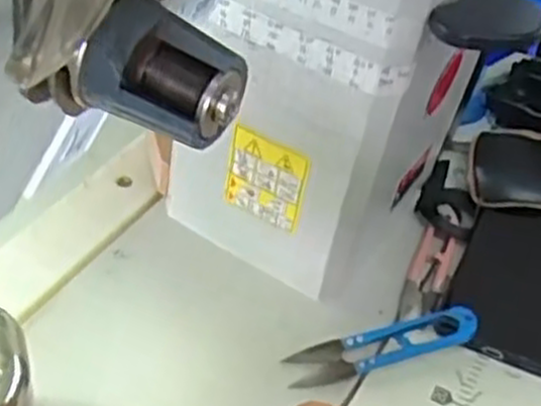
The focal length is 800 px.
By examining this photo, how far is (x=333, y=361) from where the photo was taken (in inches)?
18.45

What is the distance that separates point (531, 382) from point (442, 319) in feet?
0.198

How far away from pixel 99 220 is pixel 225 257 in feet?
0.303

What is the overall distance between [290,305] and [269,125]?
0.125 metres

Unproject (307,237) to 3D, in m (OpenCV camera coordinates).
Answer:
(0.022, 0.021, 0.478)

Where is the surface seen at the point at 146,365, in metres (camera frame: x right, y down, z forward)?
(-0.070, 0.092, 0.454)

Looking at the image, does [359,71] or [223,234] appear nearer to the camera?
[359,71]

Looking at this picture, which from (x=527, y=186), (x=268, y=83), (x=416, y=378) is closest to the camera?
(x=268, y=83)

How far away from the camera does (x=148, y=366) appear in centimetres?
45.3

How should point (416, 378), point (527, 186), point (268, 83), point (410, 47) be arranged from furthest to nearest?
1. point (527, 186)
2. point (416, 378)
3. point (268, 83)
4. point (410, 47)

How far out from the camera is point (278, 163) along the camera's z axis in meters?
0.455

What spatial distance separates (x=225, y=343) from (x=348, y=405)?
79 millimetres

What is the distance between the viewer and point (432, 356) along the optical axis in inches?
19.03

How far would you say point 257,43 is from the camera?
1.351 ft

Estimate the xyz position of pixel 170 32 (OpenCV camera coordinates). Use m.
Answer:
(-0.017, -0.029, 0.138)

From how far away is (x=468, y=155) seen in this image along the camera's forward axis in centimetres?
61.2

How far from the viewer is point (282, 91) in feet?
1.386

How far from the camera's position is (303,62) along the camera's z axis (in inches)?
15.98

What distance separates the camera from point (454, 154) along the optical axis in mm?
632

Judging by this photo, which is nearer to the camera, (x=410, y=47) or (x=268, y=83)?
(x=410, y=47)

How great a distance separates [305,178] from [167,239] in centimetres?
12.2

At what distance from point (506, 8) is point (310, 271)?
0.632 ft

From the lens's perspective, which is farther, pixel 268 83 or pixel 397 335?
pixel 397 335
